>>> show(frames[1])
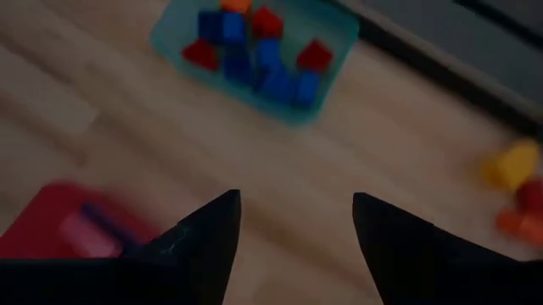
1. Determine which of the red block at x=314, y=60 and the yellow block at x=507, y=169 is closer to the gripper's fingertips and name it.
red block
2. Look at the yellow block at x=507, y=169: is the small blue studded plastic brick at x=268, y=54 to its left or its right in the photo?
left
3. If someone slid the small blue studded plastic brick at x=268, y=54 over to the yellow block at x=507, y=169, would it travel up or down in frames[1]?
down
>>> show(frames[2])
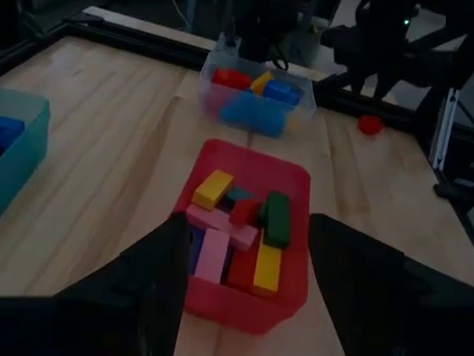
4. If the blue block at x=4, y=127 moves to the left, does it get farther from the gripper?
Yes
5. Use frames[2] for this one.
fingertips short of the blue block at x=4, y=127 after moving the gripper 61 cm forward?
No
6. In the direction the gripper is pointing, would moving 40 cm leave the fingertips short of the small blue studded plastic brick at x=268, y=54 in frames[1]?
No
